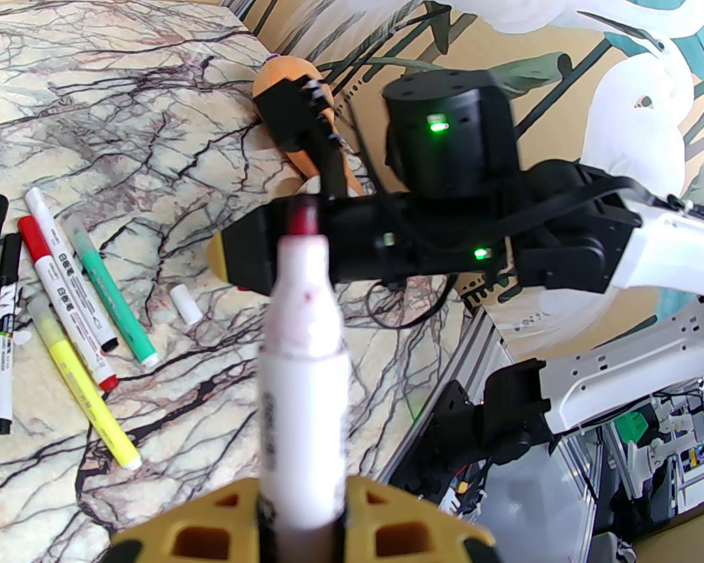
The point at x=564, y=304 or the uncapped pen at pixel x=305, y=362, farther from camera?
point at x=564, y=304
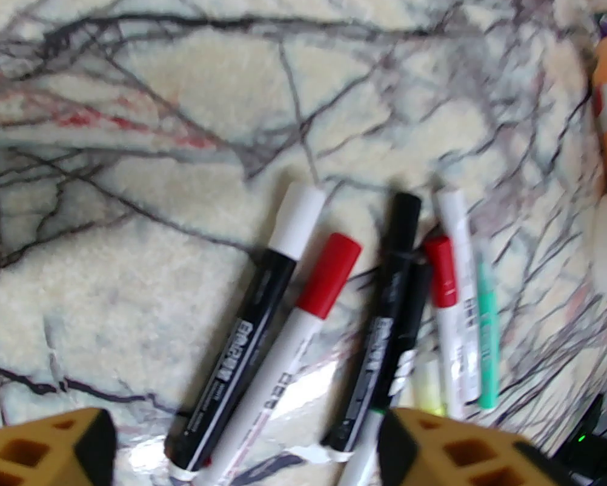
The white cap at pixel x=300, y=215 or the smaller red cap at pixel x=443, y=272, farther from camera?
smaller red cap
